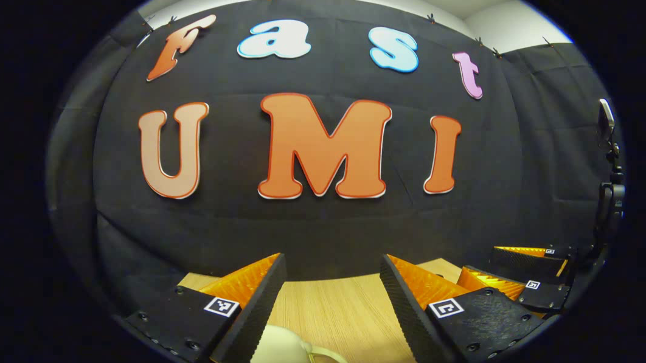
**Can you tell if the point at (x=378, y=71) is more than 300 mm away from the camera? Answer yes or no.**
yes

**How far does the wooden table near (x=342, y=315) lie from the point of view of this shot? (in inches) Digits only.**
19.1

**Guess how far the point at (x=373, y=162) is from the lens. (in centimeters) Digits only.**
58.0

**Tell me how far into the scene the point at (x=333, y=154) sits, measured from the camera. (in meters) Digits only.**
0.549

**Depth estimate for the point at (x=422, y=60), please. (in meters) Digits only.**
0.549

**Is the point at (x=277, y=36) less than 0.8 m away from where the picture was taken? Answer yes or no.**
yes

